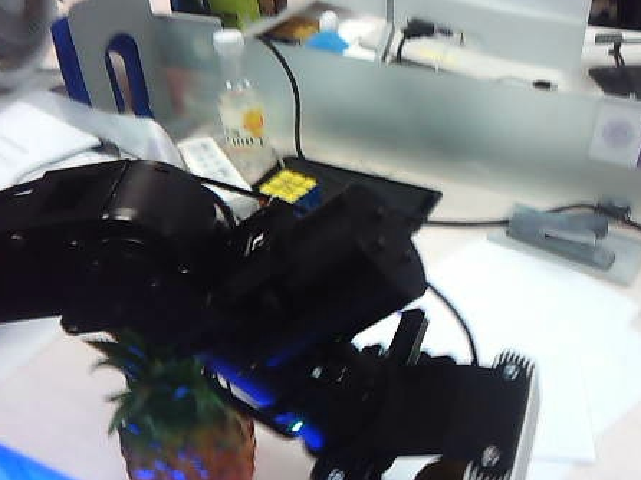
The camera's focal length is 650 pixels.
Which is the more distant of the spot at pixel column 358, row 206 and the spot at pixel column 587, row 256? spot at pixel column 587, row 256
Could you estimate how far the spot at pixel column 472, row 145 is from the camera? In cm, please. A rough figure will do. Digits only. 91
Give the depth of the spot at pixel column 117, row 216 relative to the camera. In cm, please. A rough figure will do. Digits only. 28
